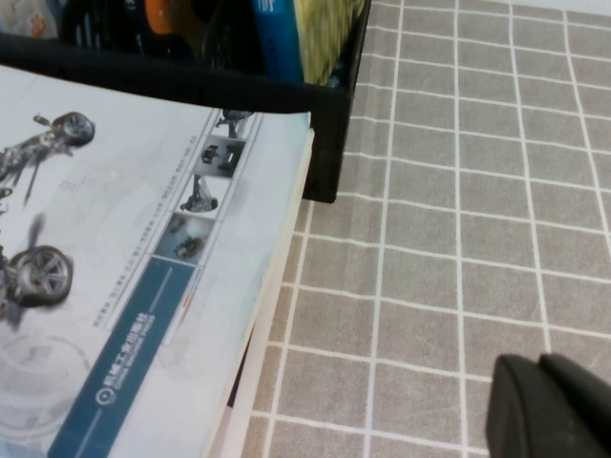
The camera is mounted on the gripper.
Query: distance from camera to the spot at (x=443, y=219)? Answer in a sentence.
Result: That's 0.388 m.
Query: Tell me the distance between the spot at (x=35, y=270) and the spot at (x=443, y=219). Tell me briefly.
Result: Around 0.250 m.
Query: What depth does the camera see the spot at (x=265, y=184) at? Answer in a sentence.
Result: I'd estimate 0.288 m.
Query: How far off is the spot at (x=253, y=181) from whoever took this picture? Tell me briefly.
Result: Approximately 0.289 m.
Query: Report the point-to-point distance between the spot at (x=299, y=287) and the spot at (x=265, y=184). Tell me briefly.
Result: ~0.083 m
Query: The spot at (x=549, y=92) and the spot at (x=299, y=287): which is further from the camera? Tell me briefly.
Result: Probably the spot at (x=549, y=92).
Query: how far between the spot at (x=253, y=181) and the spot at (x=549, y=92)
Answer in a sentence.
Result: It's about 0.307 m.
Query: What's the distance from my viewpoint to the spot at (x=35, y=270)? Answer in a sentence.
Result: The camera is 0.257 m from the spot at (x=35, y=270).
